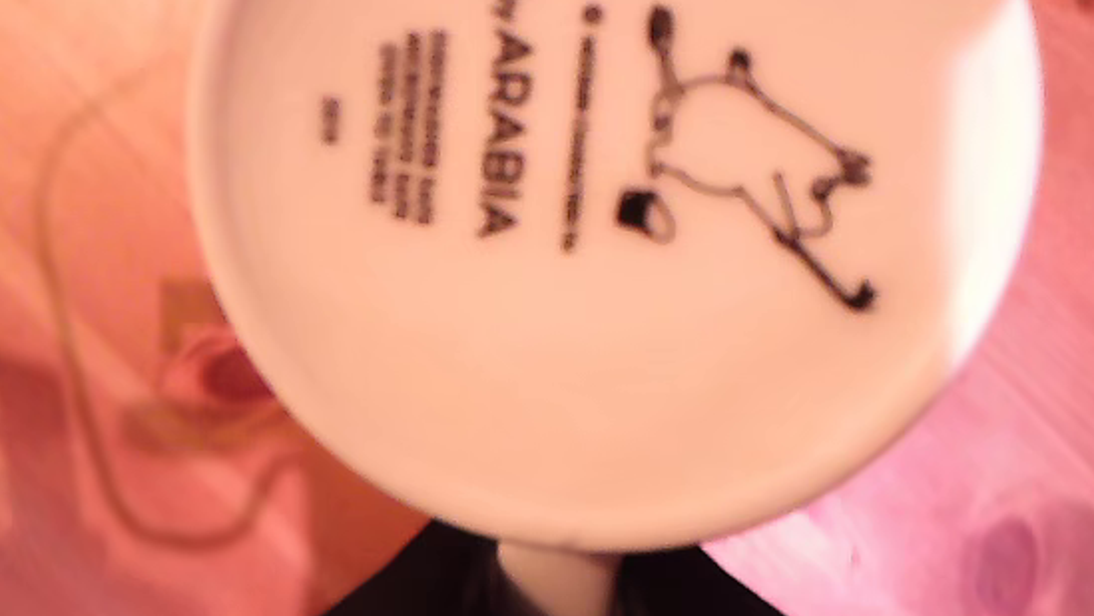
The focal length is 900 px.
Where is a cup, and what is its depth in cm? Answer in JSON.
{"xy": [616, 130], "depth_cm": 7.5}
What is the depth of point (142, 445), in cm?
24.3
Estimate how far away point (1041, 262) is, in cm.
21.0
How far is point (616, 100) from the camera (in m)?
0.07
